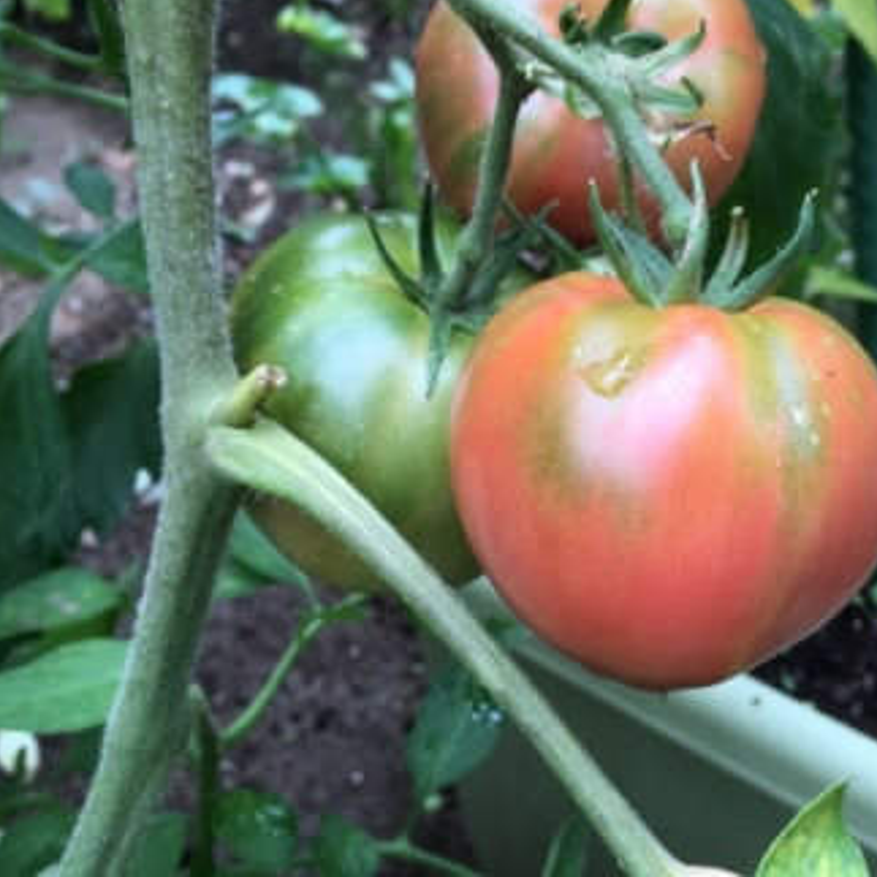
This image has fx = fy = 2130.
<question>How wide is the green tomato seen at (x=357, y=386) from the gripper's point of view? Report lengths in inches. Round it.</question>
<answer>3 inches</answer>
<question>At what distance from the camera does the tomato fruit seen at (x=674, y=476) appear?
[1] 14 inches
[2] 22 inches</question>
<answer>1</answer>
